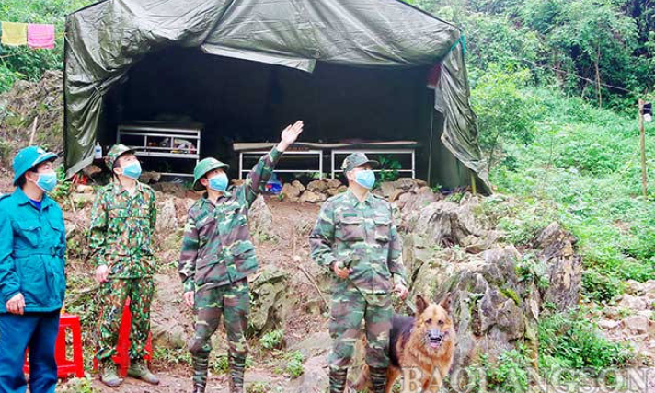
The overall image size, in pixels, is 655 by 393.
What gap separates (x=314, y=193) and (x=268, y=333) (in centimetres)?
359

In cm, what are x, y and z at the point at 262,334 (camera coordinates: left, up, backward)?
(65, -138, -616)

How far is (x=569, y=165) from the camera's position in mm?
13123

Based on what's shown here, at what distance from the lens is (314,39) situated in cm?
824

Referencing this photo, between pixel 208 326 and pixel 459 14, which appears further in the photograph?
pixel 459 14

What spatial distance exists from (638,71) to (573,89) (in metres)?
1.96

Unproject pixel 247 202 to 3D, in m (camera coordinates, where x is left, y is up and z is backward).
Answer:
(0.58, -0.04, -4.42)

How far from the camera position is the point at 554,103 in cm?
1652

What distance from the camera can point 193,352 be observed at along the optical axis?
14.0 ft

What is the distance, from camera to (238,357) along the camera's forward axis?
432 centimetres

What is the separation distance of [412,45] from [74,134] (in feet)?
15.0

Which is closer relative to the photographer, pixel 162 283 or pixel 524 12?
pixel 162 283

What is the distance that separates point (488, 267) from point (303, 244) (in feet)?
9.19

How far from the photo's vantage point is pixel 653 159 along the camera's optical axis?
13.0m

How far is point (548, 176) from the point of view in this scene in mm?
11389

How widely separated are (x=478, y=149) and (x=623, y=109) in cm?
1133

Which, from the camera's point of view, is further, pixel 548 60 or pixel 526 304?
pixel 548 60

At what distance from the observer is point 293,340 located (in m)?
6.11

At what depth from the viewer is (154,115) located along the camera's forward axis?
1089 centimetres

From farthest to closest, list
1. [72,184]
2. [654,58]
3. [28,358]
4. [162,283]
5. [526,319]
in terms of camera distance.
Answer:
1. [654,58]
2. [72,184]
3. [162,283]
4. [526,319]
5. [28,358]

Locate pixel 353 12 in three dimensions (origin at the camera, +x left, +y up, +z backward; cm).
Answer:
(-35, 247, -825)

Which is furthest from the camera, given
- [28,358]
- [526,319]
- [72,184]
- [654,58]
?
[654,58]

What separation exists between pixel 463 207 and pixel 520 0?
14.3 m
